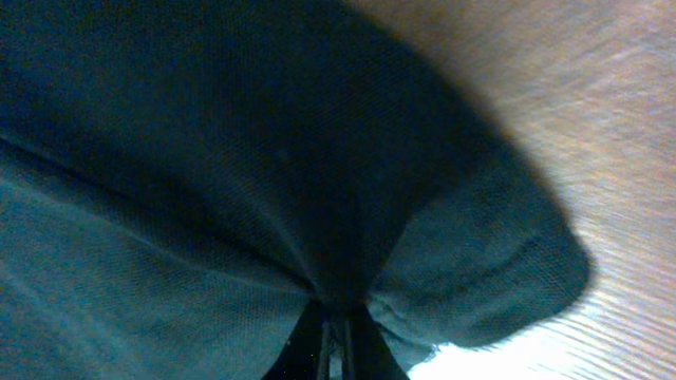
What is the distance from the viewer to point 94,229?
0.12 m

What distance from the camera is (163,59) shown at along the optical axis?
0.10 metres

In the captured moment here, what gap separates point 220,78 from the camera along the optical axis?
0.318ft

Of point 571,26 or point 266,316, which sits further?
point 266,316

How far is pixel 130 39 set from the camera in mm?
97

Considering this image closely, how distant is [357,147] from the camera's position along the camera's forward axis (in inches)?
3.84

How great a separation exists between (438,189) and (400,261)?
2.5 cm

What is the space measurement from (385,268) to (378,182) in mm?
27

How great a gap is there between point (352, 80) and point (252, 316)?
0.08 m

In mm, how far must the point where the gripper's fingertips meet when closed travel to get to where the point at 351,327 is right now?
23

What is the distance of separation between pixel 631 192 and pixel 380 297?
0.247 feet

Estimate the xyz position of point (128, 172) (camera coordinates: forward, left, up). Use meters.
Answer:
(0.111, 0.067, 0.005)

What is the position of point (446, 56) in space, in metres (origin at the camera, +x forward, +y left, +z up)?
(0.088, -0.029, 0.034)

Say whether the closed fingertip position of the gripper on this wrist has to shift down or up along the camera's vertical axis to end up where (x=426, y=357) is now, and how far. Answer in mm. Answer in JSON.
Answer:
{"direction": "down", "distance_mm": 22}

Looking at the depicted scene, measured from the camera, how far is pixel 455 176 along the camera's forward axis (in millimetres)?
96

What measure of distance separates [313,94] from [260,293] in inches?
2.62

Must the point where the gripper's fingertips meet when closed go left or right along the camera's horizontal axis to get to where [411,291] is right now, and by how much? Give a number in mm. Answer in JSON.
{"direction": "right", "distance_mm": 24}

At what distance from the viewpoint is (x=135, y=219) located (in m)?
0.11

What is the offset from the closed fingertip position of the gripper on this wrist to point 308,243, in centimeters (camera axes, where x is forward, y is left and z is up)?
(1.1, 0.8, 1.8)

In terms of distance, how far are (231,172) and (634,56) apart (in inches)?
4.32

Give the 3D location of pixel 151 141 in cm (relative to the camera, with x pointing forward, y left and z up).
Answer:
(10.6, 5.7, 1.5)

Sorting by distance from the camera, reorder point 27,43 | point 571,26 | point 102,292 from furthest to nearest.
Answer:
1. point 102,292
2. point 27,43
3. point 571,26

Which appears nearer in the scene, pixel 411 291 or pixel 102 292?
pixel 411 291

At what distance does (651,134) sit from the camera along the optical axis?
0.286 feet

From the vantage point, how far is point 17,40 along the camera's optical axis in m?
0.10

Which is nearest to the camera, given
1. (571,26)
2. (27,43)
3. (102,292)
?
(571,26)
